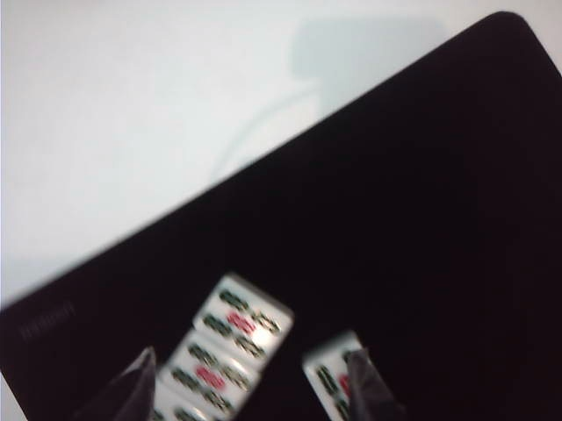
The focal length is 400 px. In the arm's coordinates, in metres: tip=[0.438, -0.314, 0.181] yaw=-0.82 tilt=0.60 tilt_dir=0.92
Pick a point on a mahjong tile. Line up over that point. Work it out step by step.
Mahjong tile: at (242, 319)
Where the gripper would land: (297, 298)
Offset right in the image ≈ -0.027 m
Offset up in the image ≈ -0.009 m
Image right, in the arm's axes = (cos(yaw), sin(yaw)) = (cos(-0.82), sin(-0.82)) = (0.682, -0.731)
Image up, in the arm's axes = (-sin(yaw), cos(yaw)) = (0.731, 0.682)
Move = offset right · image right + offset up · image up = -0.027 · (0.682, -0.731) + (-0.009) · (0.731, 0.682) = (-0.025, 0.014) m
New position = tip + move = (0.438, -0.314) + (-0.025, 0.014) = (0.413, -0.300) m
Length of the move = √((-0.025)² + 0.014²) = 0.029 m
Lined up to begin with (within 0.02 m)? 0.029 ≥ 0.02, so no
